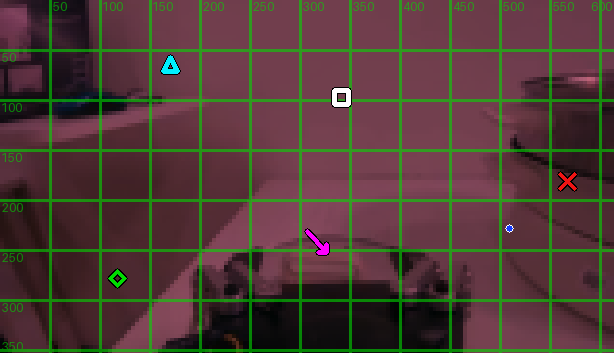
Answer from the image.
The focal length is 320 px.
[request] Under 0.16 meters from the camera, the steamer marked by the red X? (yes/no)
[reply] no
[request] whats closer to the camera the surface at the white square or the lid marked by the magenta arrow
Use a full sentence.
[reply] In the depth comparison of the surface at the white square and the lid marked by the magenta arrow, the closer one is the lid marked by the magenta arrow.
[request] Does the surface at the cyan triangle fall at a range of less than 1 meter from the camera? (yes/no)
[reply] yes
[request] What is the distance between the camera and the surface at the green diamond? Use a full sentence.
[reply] Seen from the camera, the surface at the green diamond lies at a depth of 1.035 meters.
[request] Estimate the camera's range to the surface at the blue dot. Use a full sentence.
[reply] From the lens, the surface at the blue dot is about 0.397 meters away.
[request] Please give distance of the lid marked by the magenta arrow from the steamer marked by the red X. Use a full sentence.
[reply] From the lid marked by the magenta arrow to the steamer marked by the red X it is 0.236 meters.
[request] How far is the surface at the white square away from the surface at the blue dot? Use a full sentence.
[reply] The distance of the surface at the white square from the surface at the blue dot is about 0.421 meters.
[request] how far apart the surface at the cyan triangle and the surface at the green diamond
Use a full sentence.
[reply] The Euclidean distance from the surface at the cyan triangle to the surface at the green diamond measures 0.729 meters.
